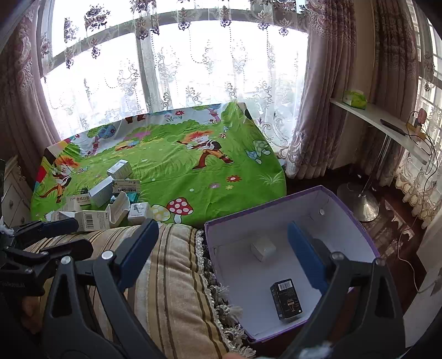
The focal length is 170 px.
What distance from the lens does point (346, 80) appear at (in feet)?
2.43

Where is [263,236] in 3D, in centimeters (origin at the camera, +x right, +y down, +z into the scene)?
(9.3, 15.2, 36.7)

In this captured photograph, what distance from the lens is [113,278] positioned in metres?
0.05

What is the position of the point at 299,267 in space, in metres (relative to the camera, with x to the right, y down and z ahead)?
(0.173, 0.221, 0.319)

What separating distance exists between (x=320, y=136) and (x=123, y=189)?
1.08 m

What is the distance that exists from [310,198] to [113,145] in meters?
0.79

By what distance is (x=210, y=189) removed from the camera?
15.71 inches

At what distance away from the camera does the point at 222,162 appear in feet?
1.60

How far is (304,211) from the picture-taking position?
1.385 ft

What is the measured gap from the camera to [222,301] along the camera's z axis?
0.18 m

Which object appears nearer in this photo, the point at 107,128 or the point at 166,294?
the point at 166,294

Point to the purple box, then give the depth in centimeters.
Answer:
(276,218), 38.6 centimeters

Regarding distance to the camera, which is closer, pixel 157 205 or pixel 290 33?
pixel 157 205

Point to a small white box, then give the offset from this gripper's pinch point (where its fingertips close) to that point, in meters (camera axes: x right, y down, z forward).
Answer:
[263,246], offset (0.085, 0.130, 0.214)

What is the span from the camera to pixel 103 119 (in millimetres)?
744

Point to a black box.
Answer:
(287,300)

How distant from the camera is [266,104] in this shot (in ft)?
3.10

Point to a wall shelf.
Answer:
(374, 115)

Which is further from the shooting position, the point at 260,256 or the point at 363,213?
the point at 363,213

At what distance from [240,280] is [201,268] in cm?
14.7

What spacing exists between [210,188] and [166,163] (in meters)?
0.18
